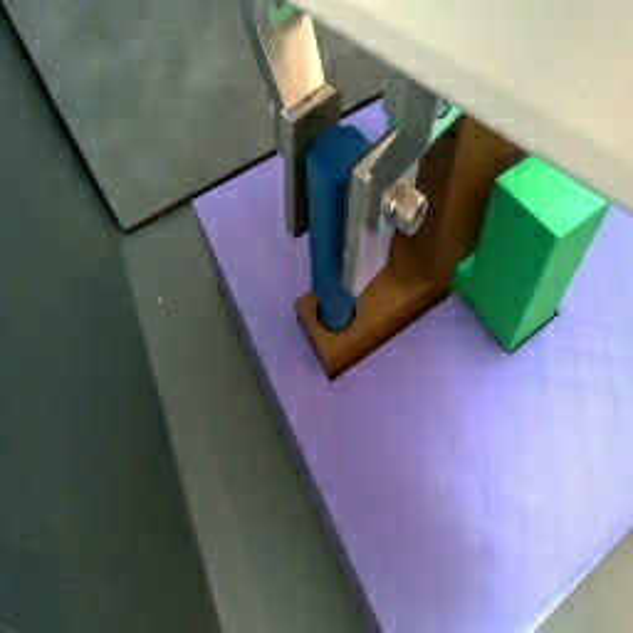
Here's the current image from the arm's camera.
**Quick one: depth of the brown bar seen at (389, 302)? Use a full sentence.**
The depth of the brown bar seen at (389, 302) is 18 centimeters.

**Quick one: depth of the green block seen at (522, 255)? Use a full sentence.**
The depth of the green block seen at (522, 255) is 15 centimeters.

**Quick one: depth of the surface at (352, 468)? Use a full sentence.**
The depth of the surface at (352, 468) is 16 centimeters.

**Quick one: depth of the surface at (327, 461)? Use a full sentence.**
The depth of the surface at (327, 461) is 16 centimeters.

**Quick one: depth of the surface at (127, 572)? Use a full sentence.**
The depth of the surface at (127, 572) is 15 centimeters.

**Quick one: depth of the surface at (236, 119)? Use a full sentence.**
The depth of the surface at (236, 119) is 33 centimeters.

